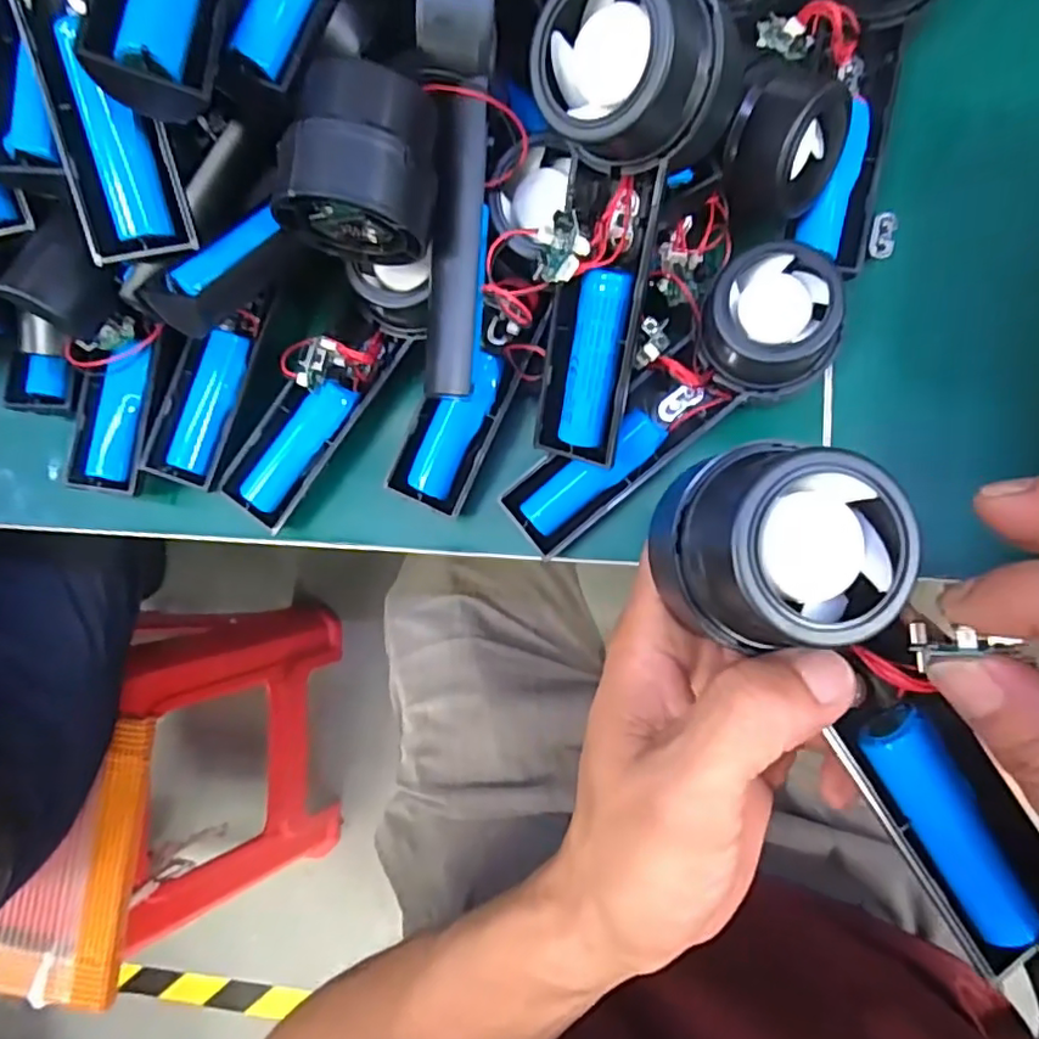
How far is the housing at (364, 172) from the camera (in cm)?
23.8
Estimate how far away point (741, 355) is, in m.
0.267
